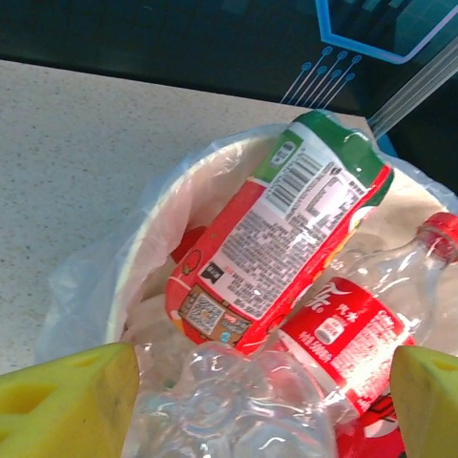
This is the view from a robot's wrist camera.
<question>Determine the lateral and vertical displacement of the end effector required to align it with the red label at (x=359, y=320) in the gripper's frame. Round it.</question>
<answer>right: 0.05 metres and down: 0.05 metres</answer>
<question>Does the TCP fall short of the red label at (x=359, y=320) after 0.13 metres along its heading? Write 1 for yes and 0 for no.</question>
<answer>0</answer>
